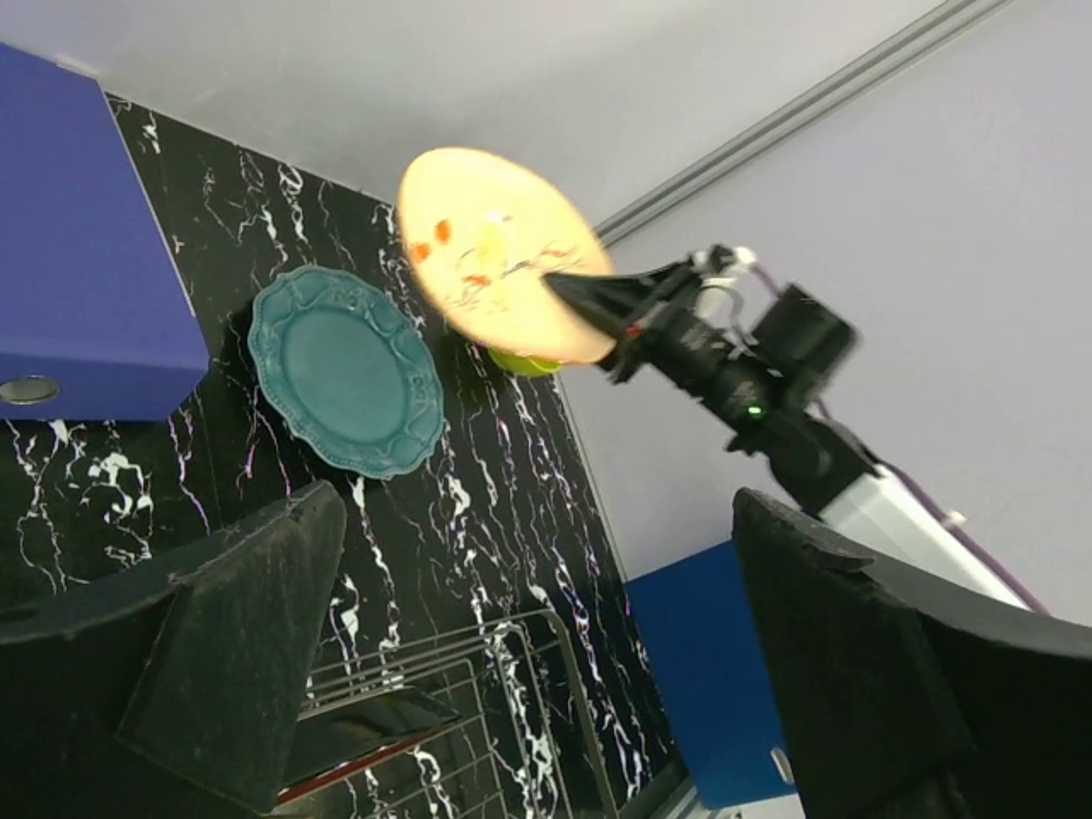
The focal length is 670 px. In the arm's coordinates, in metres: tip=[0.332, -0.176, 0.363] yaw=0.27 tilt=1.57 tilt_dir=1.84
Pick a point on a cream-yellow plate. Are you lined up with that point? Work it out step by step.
Cream-yellow plate: pixel (487, 226)
Where the gripper would land if lowered straight down: left of the picture
Offset right in the picture ≈ 0.107 m
Offset up in the picture ≈ 0.374 m
Picture right, in the arm's axes = (cos(yaw), sin(yaw)) = (cos(0.27), sin(0.27)) = (0.964, 0.267)
Picture up, in the arm's axes = (-sin(yaw), cos(yaw)) = (-0.267, 0.964)
Move = offset right × picture right + offset up × picture up = 0.107 × (0.964, 0.267) + 0.374 × (-0.267, 0.964) = (0.003, 0.389) m
Goal = tip + move = (0.332, -0.176) + (0.003, 0.389) = (0.335, 0.213) m
Distance to move = √(0.003² + 0.389²) = 0.389 m
Lined up (within 0.02 m)? 0.389 ≥ 0.02, so no
